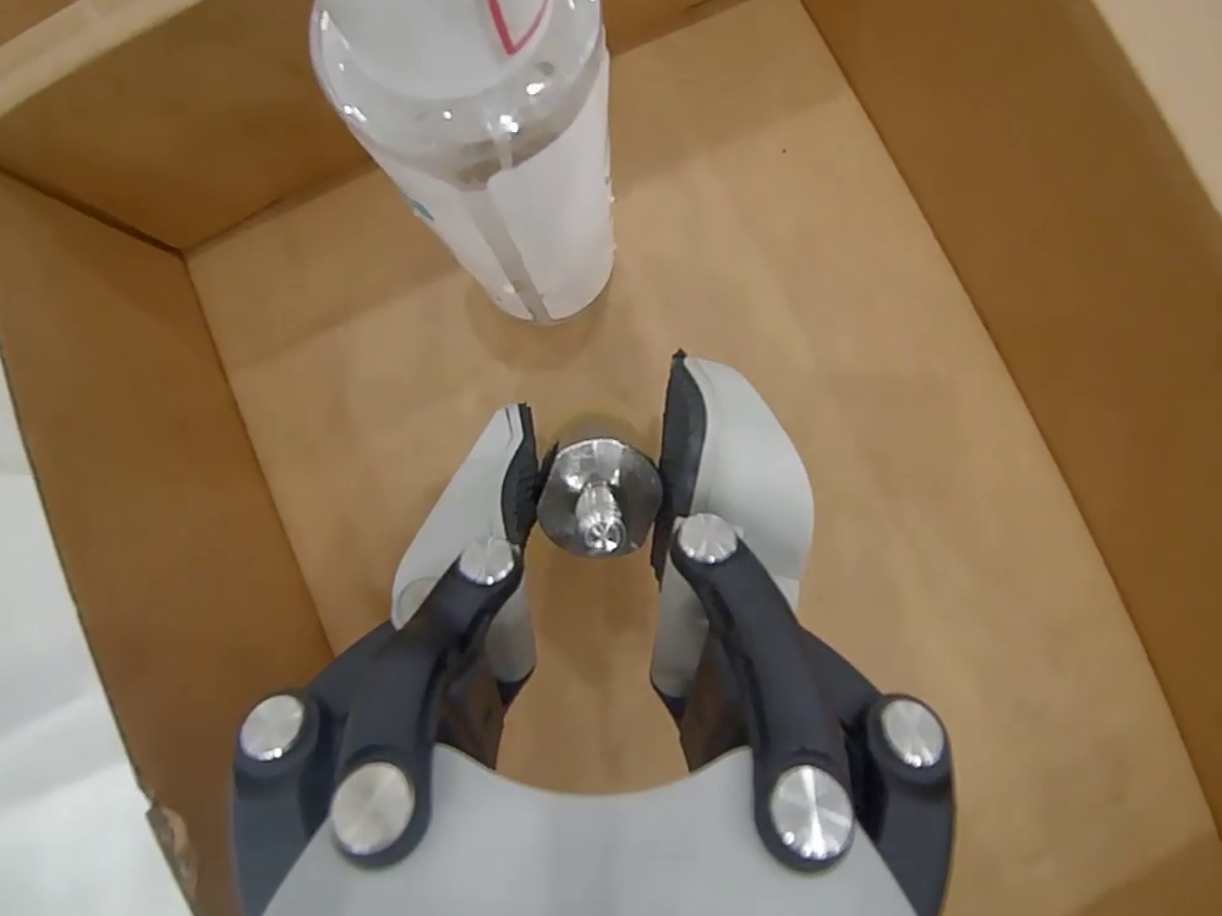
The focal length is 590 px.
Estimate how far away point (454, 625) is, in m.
0.079
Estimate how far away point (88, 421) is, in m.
0.115
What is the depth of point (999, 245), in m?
0.140
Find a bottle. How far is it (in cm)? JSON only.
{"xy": [466, 66], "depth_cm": 7.0}
